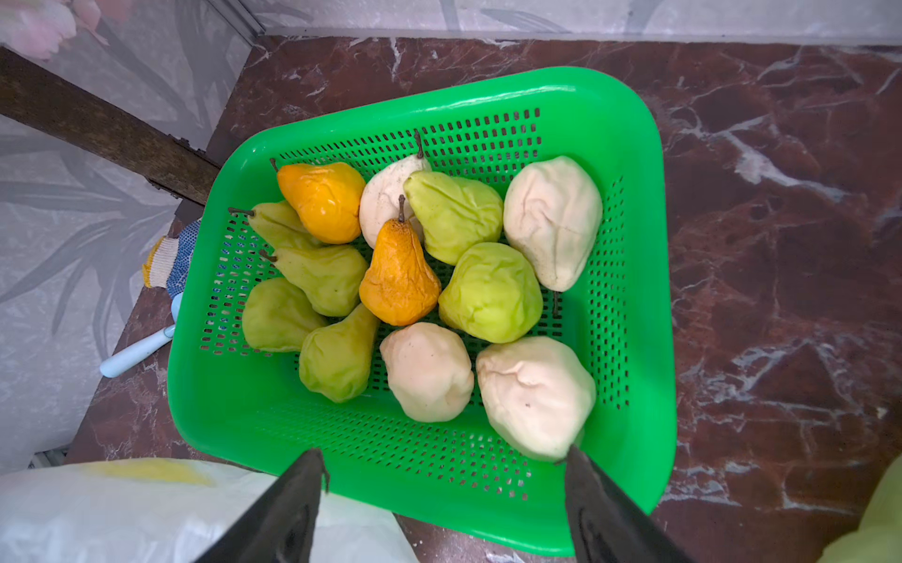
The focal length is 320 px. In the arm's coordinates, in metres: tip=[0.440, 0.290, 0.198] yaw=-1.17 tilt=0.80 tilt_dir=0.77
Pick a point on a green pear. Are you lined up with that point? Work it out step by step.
Green pear: pixel (336, 353)
Spot straight below the gripper: (507, 419)
Gap right in the image: about -0.136 m
Gap up in the image: about 0.041 m
Image right, in the arm's axes = (cos(yaw), sin(yaw)) = (cos(-1.17), sin(-1.17)) = (0.390, -0.921)
Image up, in the arm's axes = (-sin(yaw), cos(yaw)) = (0.921, 0.390)
Move = gap right * image right + gap up * image up = -0.136 * (0.390, -0.921) + 0.041 * (0.921, 0.390) = (-0.015, 0.141) m
Goal = tip + move = (0.440, 0.290) + (-0.015, 0.141) = (0.425, 0.431) m
Length of the move = sqrt((-0.015)^2 + 0.141^2) = 0.142 m
Lined up (within 0.02 m)? 0.142 >= 0.02, so no
